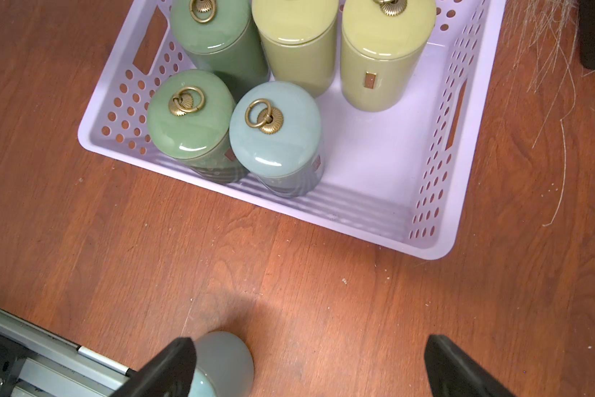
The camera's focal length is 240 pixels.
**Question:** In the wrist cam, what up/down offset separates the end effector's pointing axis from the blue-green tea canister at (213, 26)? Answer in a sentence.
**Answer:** According to the wrist camera, the blue-green tea canister at (213, 26) sits relative to the claw's center line at 13.1 cm up.

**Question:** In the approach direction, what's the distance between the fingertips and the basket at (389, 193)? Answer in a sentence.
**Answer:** In the gripper's forward direction, the gap from the tips to the basket measures 19.0 cm.

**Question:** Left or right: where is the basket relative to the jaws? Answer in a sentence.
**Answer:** The side of the gripper that the basket is on is the right.

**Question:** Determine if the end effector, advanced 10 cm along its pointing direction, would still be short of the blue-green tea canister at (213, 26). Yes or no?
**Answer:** yes

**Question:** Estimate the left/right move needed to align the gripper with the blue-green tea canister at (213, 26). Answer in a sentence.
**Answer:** The left-right offset of the blue-green tea canister at (213, 26) with respect to the end effector is 9.3 cm to the left.

